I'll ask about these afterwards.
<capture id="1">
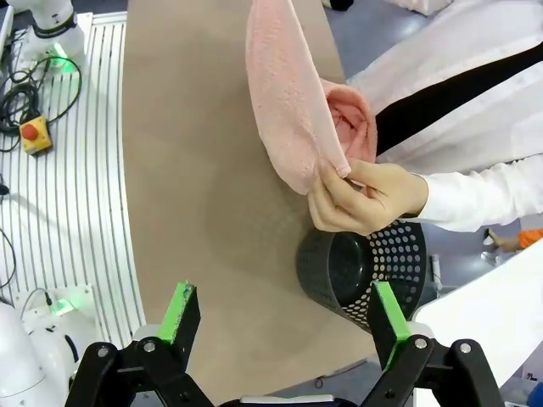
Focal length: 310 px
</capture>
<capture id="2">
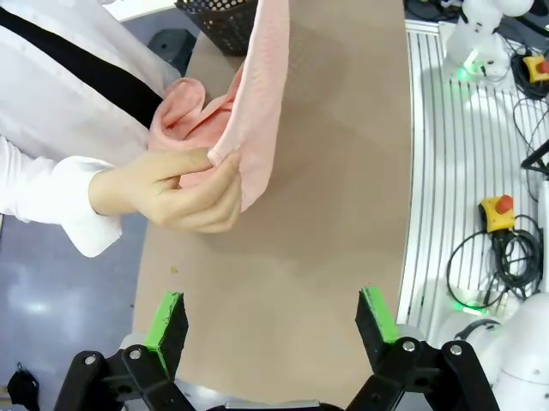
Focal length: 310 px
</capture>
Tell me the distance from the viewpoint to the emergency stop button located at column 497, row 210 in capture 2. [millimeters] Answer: approximately 608 millimeters
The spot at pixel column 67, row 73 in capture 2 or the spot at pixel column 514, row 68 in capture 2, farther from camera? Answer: the spot at pixel column 514, row 68 in capture 2
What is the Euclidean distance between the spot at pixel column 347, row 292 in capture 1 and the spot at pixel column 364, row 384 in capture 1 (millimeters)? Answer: approximately 1450 millimeters
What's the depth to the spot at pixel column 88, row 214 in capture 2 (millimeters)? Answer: approximately 340 millimeters
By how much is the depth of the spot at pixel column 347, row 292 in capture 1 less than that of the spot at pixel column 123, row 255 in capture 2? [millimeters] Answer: 1052 millimeters
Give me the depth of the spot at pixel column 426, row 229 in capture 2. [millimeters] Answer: approximately 709 millimeters
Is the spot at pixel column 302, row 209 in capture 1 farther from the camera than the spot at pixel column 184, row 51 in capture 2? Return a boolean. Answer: false
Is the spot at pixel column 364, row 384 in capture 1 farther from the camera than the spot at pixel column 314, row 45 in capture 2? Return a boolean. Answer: true
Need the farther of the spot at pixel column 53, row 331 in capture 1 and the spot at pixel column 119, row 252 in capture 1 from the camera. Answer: the spot at pixel column 119, row 252 in capture 1
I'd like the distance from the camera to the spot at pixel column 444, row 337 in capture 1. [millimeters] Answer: approximately 831 millimeters
